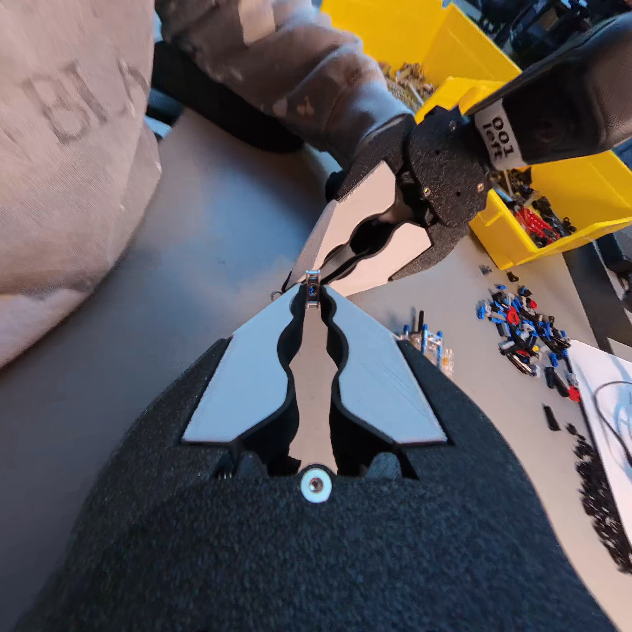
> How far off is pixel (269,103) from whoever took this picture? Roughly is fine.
27 cm
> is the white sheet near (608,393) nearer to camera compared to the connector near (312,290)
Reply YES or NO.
NO
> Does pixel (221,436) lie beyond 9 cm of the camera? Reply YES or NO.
NO
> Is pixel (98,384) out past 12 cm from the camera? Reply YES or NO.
YES
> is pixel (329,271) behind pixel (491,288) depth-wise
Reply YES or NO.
NO
